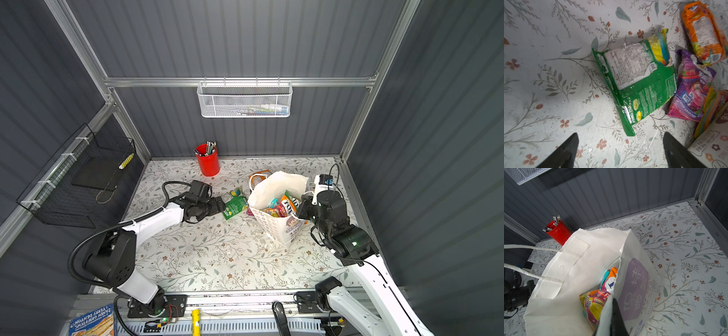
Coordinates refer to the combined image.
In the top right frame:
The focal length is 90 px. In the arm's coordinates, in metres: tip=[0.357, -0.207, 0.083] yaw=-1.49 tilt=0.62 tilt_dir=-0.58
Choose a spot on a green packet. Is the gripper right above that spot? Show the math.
Green packet: pixel (638, 81)
Where the gripper would land: (602, 117)
Offset right in the picture ≈ 0.049 m
Offset up in the picture ≈ 0.055 m
Picture right, in the arm's axes = (cos(yaw), sin(yaw)) = (cos(-1.49), sin(-1.49)) = (0.081, -0.997)
Picture up, in the arm's axes = (-sin(yaw), cos(yaw)) = (0.997, 0.081)
Move = offset right × picture right + offset up × picture up = 0.049 × (0.081, -0.997) + 0.055 × (0.997, 0.081) = (0.059, -0.044) m
Target = tip + move = (0.357, -0.207) + (0.059, -0.044) = (0.416, -0.251) m
Length of the move = √(0.059² + (-0.044)²) = 0.074 m
Lined up (within 0.02 m)? 0.074 ≥ 0.02, so no
